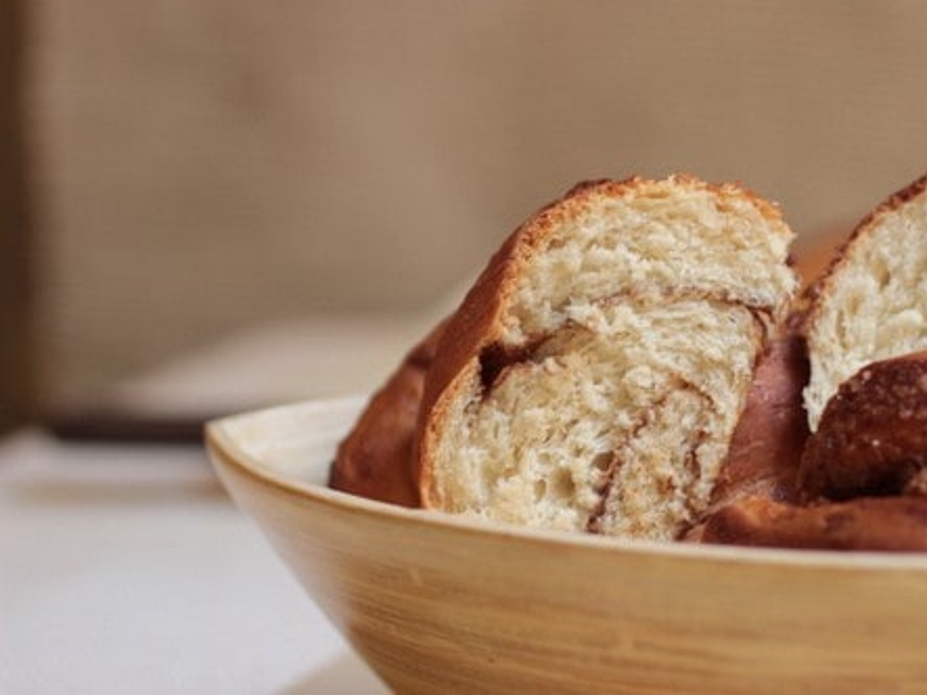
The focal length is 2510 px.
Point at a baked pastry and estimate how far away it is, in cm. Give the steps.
Position in the image: (605, 361)
Endpoints: (463, 511), (760, 202)
Size in the image = √((760 - 463)² + (511 - 202)²) = 429 px
True size ≈ 9.5 cm
Depth = focal length × true size / size in the image = 2510 × 9.5 / 429 = 55.6 cm
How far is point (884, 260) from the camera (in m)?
0.568
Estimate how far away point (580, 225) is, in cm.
54.8
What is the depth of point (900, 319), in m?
0.563
